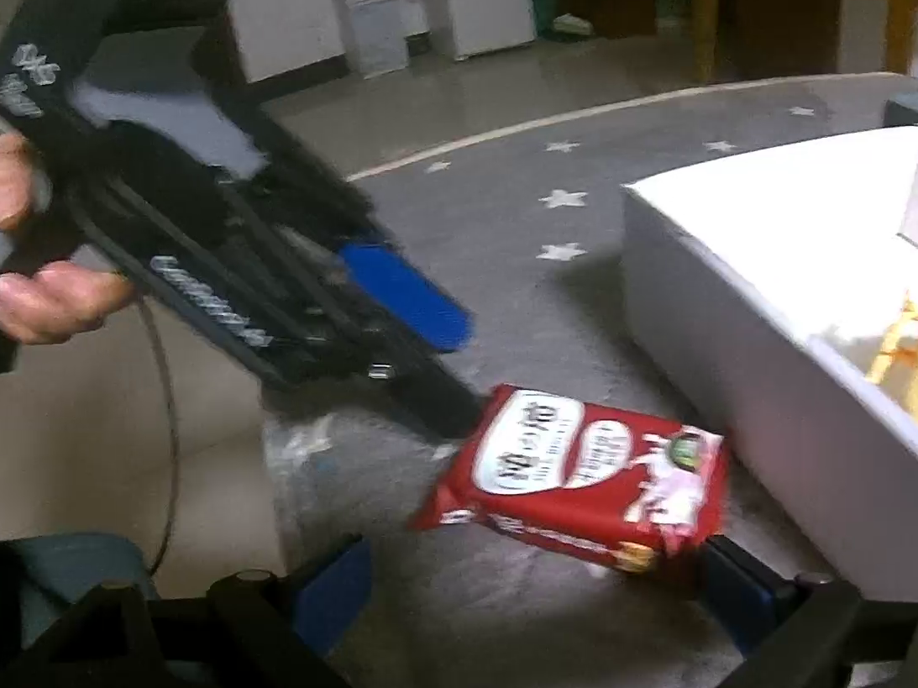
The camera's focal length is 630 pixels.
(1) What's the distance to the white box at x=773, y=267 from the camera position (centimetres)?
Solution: Approximately 25.7 cm.
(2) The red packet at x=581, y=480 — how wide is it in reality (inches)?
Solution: Approximately 1.7 in.
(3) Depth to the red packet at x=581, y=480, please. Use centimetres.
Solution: Approximately 16.8 cm.
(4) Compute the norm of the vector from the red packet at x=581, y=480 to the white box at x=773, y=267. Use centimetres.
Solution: Approximately 15.0 cm.
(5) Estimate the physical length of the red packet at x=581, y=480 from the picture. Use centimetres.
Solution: Approximately 7.6 cm.
